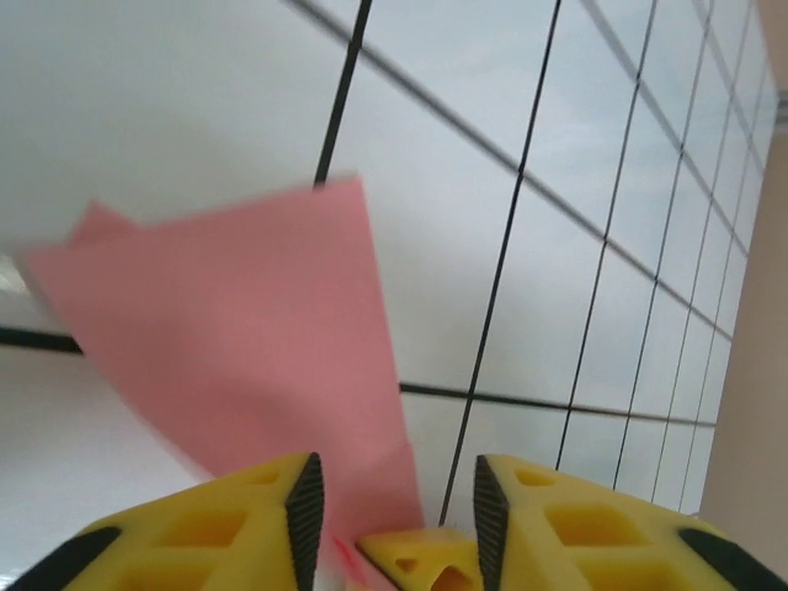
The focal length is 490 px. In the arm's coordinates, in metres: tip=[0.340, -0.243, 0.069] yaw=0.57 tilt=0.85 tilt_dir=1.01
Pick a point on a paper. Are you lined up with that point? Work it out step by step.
Paper: at (246, 333)
Going straight down, the gripper lands at: (245, 402)
Offset right in the image: about 0.001 m
Offset up in the image: about 0.018 m
Image right, in the arm's axes = (cos(yaw), sin(yaw)) = (cos(0.57), sin(0.57)) = (0.842, 0.540)
Image up, in the arm's axes = (-sin(yaw), cos(yaw)) = (-0.540, 0.842)
Move = offset right * image right + offset up * image up = 0.001 * (0.842, 0.540) + 0.018 * (-0.540, 0.842) = (-0.009, 0.016) m
Target = tip + move = (0.340, -0.243) + (-0.009, 0.016) = (0.331, -0.227) m
Length of the move = sqrt((-0.009)^2 + 0.016^2) = 0.018 m
Lined up (within 0.02 m)? 0.018 < 0.02, so yes
